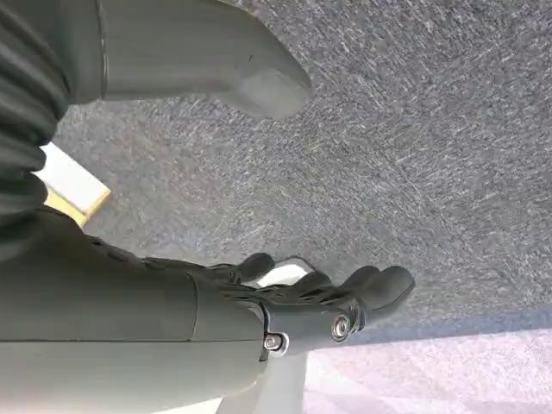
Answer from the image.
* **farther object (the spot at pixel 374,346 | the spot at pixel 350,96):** the spot at pixel 374,346
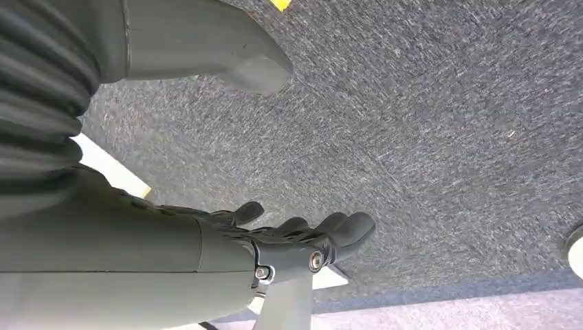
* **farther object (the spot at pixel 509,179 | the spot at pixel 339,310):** the spot at pixel 339,310
